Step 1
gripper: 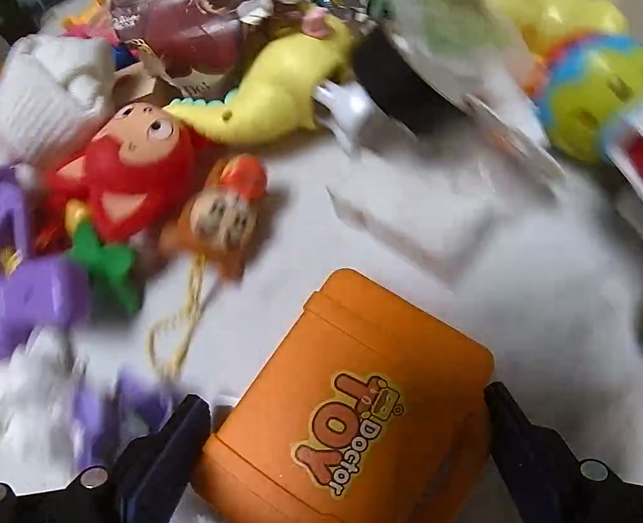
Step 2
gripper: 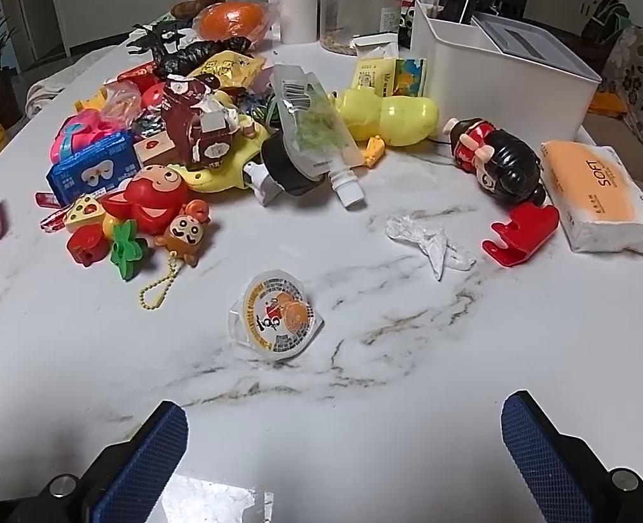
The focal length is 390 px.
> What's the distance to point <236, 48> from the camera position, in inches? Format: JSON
{"result_in": 14.6}
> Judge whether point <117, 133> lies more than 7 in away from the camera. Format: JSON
{"result": true}
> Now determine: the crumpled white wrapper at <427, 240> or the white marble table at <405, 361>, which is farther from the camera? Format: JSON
{"result": "crumpled white wrapper"}
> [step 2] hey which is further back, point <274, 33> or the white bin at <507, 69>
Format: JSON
{"result": "point <274, 33>"}
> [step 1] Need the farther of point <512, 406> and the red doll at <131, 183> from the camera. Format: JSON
{"result": "red doll at <131, 183>"}
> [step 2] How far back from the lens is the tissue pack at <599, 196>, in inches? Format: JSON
{"result_in": 9.7}
